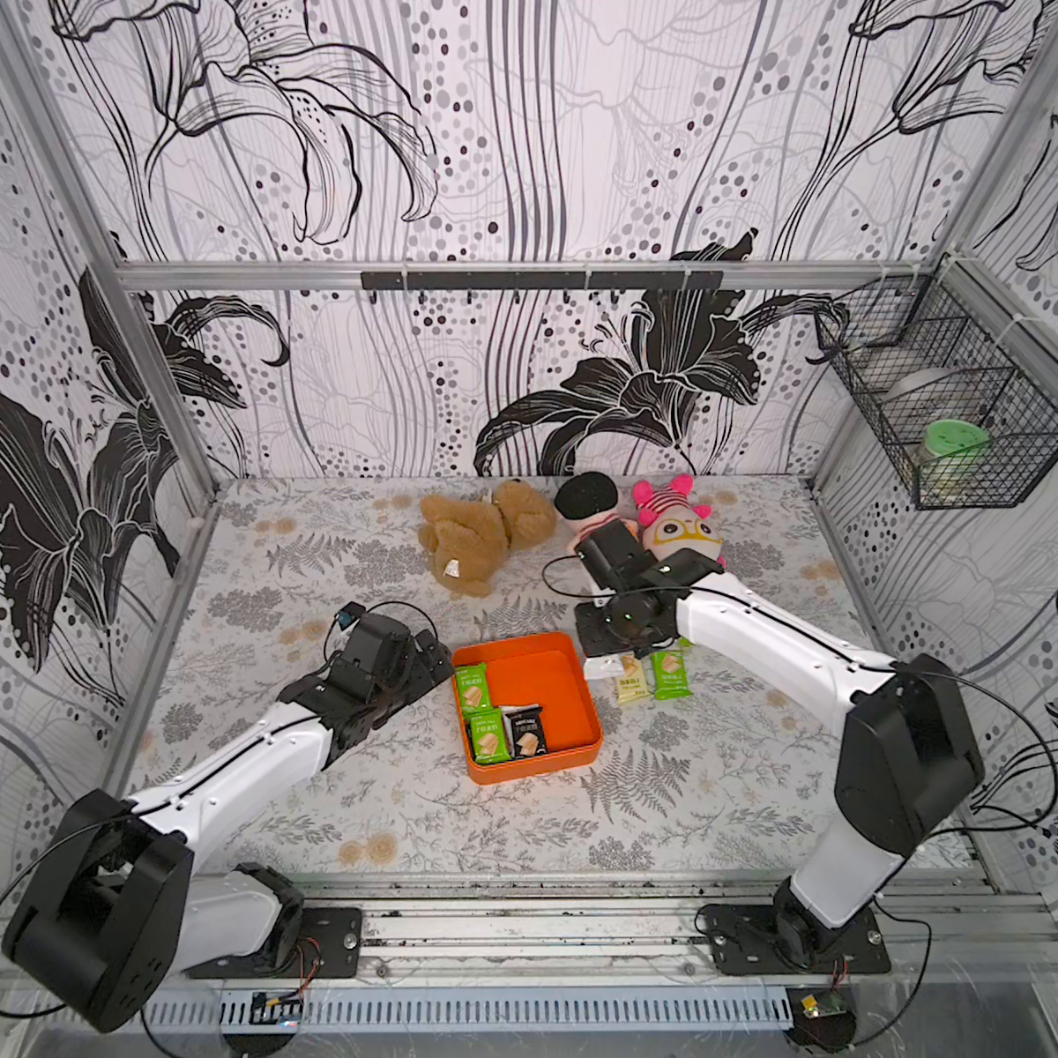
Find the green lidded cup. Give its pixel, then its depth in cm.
(948, 466), 82.9 cm
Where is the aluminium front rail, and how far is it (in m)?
(518, 926), 0.769 m
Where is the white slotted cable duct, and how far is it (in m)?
(629, 1009), 0.713 m
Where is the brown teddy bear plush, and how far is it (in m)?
(469, 543), 1.012 m
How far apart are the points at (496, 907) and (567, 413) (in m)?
0.792
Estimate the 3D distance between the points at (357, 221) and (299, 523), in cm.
52.5
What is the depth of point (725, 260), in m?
0.945
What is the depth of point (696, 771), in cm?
88.6
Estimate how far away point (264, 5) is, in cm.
70.9
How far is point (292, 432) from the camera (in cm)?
118.2
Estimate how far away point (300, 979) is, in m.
0.725
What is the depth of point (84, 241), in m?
0.873
